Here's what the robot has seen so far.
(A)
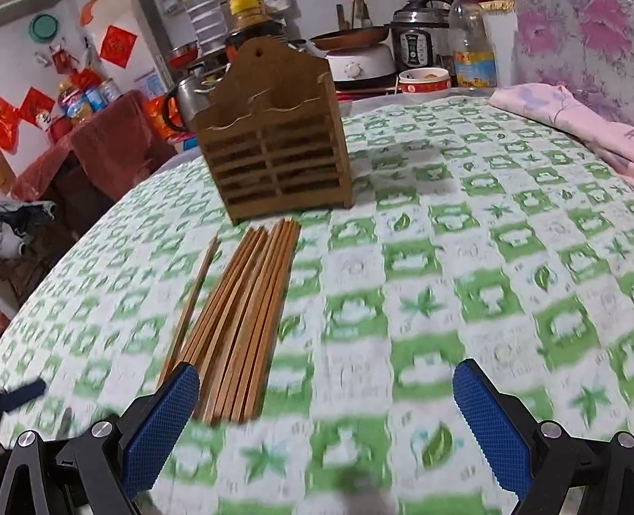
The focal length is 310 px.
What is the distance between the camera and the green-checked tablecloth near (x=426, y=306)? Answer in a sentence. It's about 0.195 m away.
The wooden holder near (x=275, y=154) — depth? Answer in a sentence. The depth is 0.298 m.
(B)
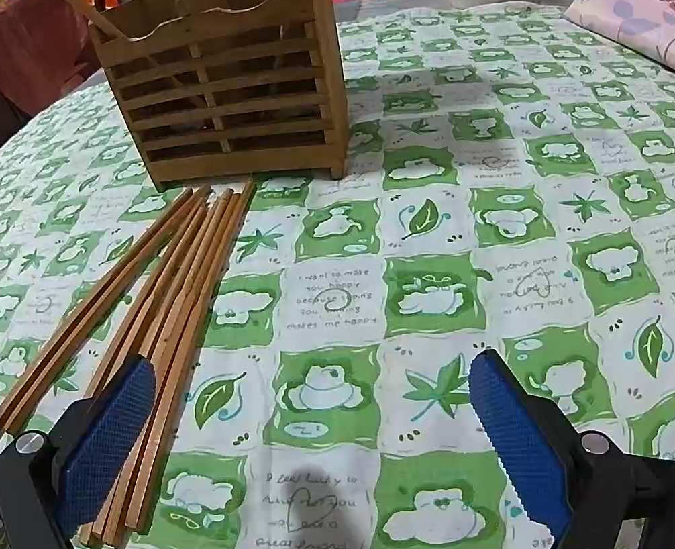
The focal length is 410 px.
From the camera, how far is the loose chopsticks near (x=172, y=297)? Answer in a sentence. The depth is 0.202 m.
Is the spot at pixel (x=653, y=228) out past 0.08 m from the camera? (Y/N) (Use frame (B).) Y
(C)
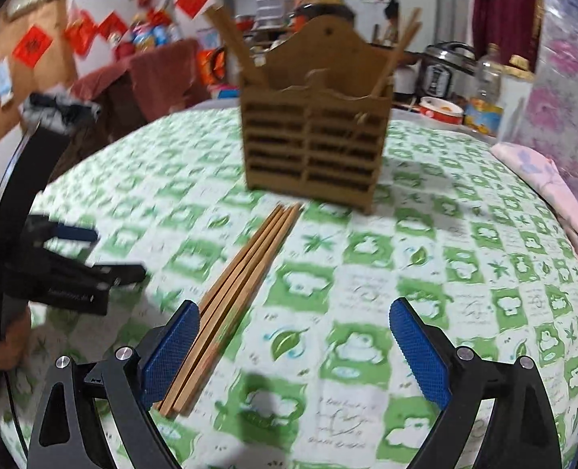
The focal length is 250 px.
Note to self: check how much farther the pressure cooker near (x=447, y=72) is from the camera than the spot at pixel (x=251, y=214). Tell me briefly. About 0.310 m further away.
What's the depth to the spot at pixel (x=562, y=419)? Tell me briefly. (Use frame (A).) Somewhere near 0.108 m.
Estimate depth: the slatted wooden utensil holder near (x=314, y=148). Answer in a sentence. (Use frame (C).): The camera is 0.224 m from the slatted wooden utensil holder near (x=314, y=148).
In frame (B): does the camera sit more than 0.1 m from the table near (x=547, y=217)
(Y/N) Y
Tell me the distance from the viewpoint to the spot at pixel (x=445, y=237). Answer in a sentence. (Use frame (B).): That's 0.201 m.
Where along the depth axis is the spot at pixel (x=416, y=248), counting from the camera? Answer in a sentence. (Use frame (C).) The spot at pixel (x=416, y=248) sits about 0.203 m away.
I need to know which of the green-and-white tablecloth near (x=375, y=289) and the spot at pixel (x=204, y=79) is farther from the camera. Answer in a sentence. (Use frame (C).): The spot at pixel (x=204, y=79) lies farther out.
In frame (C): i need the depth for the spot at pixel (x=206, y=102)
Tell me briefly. Somewhere near 0.769 m.
